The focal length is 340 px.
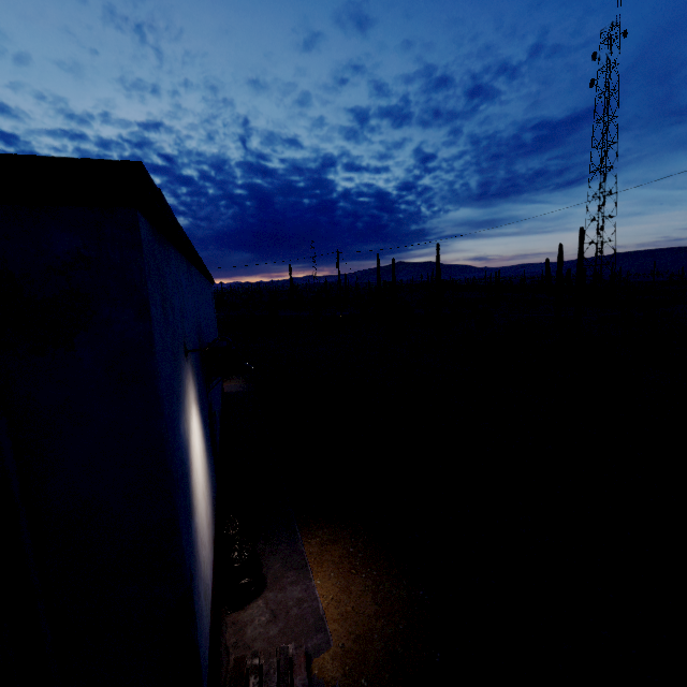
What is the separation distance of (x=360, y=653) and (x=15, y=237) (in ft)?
17.0

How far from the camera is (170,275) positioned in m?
3.41

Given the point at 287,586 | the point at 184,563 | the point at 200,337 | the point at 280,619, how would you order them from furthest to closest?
the point at 200,337
the point at 287,586
the point at 280,619
the point at 184,563

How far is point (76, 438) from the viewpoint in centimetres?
231

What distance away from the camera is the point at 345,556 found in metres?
5.53

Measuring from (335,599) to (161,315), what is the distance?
4480 mm

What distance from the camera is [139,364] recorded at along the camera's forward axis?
2.38 metres

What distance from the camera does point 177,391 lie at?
10.3 ft

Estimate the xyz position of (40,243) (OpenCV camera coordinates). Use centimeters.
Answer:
(-187, -62, 212)

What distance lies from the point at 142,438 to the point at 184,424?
0.88m

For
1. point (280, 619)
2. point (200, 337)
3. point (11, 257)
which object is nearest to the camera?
point (11, 257)

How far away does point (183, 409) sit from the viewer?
10.9 ft

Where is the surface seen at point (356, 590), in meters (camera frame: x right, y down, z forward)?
(0.19, 3.51, 4.88)

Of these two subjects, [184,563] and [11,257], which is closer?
[11,257]

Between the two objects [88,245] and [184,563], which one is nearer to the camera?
[88,245]

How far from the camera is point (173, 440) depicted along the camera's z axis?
2699 mm

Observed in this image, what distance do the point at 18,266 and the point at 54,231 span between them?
297mm

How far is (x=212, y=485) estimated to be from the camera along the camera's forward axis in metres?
5.39

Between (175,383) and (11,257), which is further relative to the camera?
(175,383)

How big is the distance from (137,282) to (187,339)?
203 centimetres

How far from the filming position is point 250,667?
380 cm

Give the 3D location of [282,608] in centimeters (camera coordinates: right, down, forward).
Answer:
(-82, 358, 465)

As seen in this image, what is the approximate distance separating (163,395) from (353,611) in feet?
13.3
